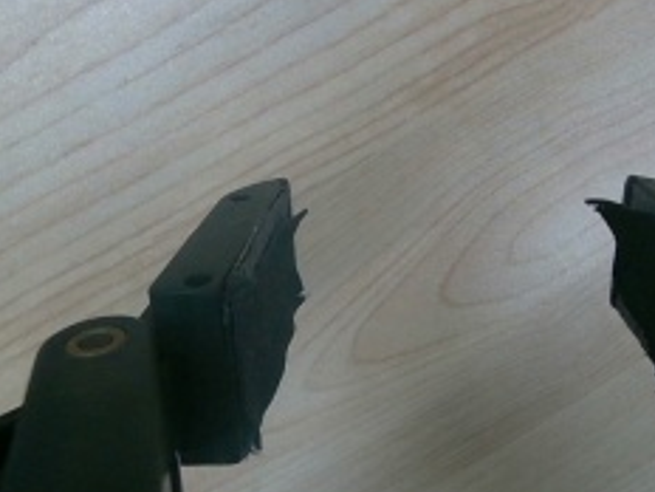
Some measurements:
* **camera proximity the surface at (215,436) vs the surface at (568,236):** the surface at (215,436)
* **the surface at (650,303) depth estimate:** 0.09 metres
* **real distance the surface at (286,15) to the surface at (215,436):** 0.12 metres
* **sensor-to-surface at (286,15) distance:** 0.16 metres
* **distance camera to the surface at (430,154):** 0.17 metres
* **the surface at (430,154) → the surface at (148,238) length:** 0.08 metres
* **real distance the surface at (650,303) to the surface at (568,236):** 0.08 metres
